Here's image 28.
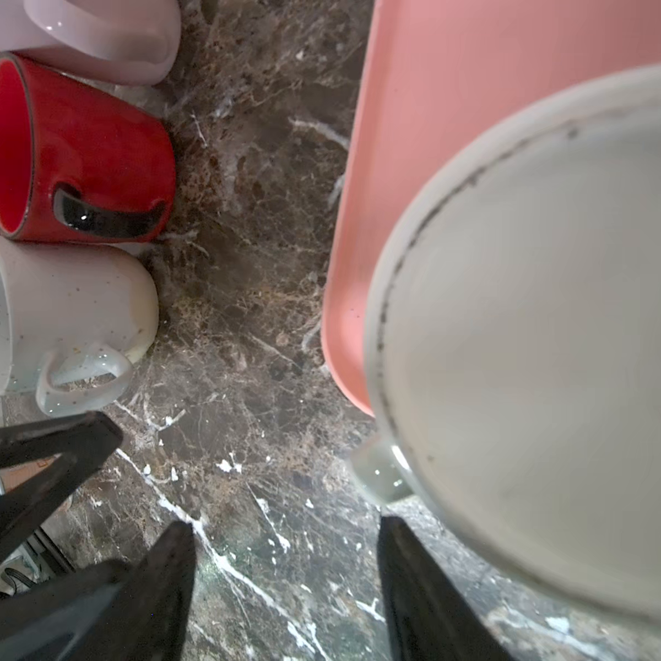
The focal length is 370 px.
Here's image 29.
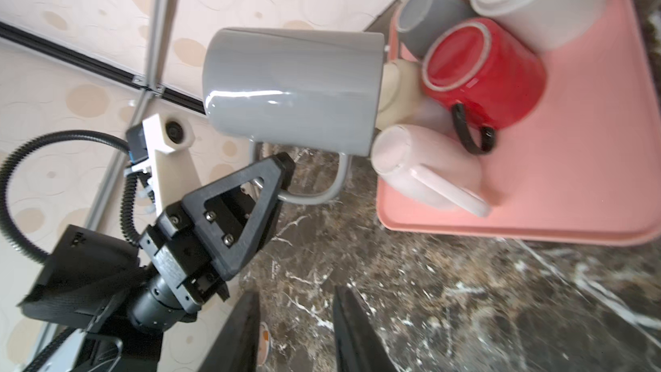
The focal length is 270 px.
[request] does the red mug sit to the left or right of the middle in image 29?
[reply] Right.
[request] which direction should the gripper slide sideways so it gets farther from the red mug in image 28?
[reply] Right.
